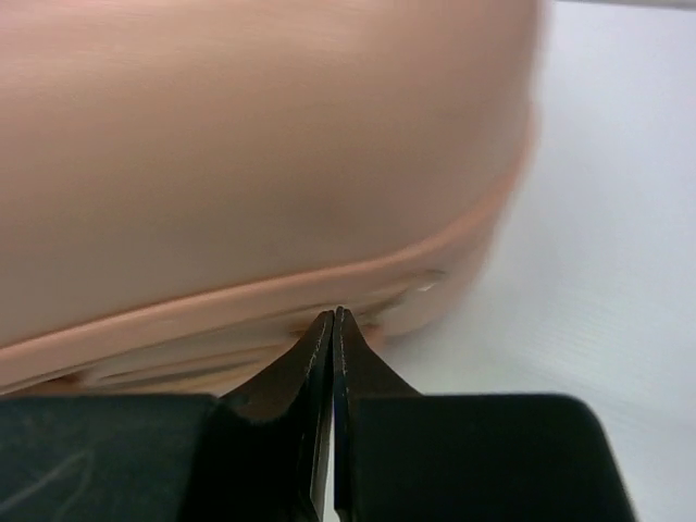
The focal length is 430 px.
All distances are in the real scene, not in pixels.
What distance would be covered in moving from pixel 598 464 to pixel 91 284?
0.15m

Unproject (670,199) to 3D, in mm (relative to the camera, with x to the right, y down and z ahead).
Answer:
(227, -46, 301)

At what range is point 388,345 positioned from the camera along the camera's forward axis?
286mm

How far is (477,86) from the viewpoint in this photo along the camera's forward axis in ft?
0.44

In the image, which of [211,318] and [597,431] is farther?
[211,318]

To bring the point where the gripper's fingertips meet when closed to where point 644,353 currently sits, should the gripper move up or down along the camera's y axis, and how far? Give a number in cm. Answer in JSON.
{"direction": "down", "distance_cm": 3.5}

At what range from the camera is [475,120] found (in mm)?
140

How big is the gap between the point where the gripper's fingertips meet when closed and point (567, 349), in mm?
182

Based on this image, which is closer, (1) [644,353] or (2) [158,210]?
(2) [158,210]

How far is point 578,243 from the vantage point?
296mm

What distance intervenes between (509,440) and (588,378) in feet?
0.86

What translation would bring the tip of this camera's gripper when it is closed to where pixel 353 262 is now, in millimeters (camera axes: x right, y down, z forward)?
(7, -20, 8)

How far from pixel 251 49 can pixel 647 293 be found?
10.95 inches

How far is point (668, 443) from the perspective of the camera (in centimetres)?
23.1

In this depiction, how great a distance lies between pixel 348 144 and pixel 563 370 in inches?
8.20

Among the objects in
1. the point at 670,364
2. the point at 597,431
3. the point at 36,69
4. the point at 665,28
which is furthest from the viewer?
the point at 665,28

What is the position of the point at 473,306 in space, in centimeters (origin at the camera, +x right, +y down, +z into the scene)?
(8.3, 2.8, 28.8)

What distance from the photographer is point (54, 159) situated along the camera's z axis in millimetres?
115

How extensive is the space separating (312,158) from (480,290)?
7.83 inches

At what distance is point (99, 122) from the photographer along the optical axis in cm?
11.5

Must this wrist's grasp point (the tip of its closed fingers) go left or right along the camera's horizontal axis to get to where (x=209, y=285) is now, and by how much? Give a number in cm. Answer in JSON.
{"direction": "left", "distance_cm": 4.4}

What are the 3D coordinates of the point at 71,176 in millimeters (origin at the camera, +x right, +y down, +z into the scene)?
(-77, -24, 117)

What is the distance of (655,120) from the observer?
0.34m

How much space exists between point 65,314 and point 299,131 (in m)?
0.10

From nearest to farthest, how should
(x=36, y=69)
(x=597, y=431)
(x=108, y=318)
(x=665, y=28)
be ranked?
(x=597, y=431)
(x=36, y=69)
(x=108, y=318)
(x=665, y=28)

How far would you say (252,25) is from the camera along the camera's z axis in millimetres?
117

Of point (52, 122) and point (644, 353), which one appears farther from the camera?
point (644, 353)
